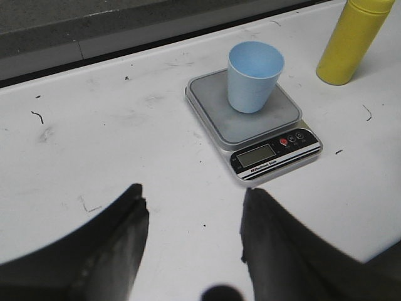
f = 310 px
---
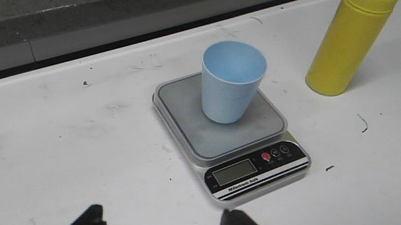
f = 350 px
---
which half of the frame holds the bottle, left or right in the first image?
Right.
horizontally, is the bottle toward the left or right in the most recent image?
Right.
